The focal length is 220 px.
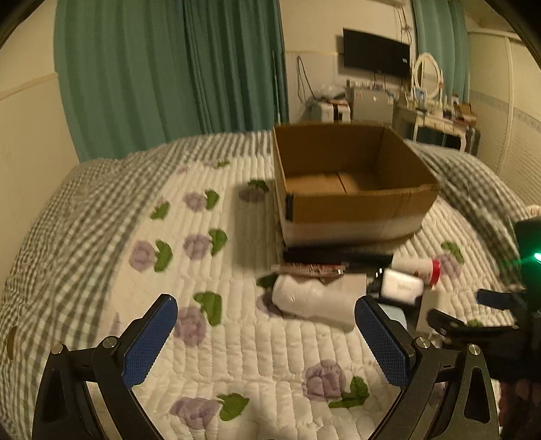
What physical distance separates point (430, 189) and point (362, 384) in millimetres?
237

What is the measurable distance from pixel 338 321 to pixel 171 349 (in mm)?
181

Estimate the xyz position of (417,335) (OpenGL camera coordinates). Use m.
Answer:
(0.175, -0.131, -0.183)

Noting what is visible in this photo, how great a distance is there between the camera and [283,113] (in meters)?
2.037

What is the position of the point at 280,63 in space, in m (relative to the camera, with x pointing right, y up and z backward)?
(0.111, 1.539, -1.711)

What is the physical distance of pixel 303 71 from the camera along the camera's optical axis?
174.0 centimetres

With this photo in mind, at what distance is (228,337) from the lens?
19.1 centimetres

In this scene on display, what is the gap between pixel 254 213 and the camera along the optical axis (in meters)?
0.349

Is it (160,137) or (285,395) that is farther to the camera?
(160,137)

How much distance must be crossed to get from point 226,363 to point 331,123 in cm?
37.8

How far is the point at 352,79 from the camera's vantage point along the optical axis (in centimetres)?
170.9

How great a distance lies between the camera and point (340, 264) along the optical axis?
265mm

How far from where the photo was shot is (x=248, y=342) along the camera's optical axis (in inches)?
7.43

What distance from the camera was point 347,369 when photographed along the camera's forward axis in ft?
0.529

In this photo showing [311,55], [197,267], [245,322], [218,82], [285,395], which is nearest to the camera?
[285,395]

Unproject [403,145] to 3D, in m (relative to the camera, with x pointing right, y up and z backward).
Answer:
(0.226, 0.130, -0.302)

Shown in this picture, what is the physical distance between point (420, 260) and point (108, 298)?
15.06 inches

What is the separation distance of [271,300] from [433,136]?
2.638 metres

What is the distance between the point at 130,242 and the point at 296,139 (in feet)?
1.002

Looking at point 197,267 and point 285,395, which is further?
point 197,267

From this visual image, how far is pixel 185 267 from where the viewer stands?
261 mm

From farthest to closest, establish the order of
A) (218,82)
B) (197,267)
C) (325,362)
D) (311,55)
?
(218,82) → (311,55) → (197,267) → (325,362)

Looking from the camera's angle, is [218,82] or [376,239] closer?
[376,239]
